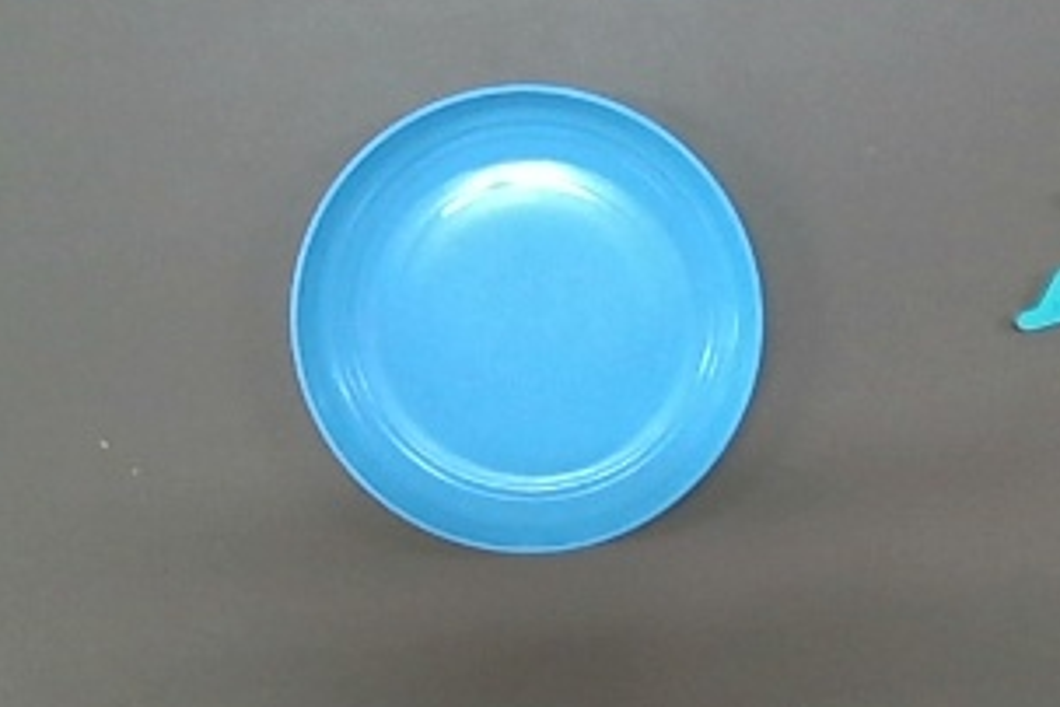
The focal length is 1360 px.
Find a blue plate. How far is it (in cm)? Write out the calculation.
Position in the image: (530, 316)
Endpoints: (292, 320), (760, 320)
Apparent span = 760 − 292 = 468 px
True span ≈ 19.7 cm
Depth = focal length × true span / apparent span = 1360 × 19.7 / 468 = 57.2 cm
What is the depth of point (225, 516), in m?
0.599
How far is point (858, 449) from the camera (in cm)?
59.9
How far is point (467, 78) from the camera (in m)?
0.584
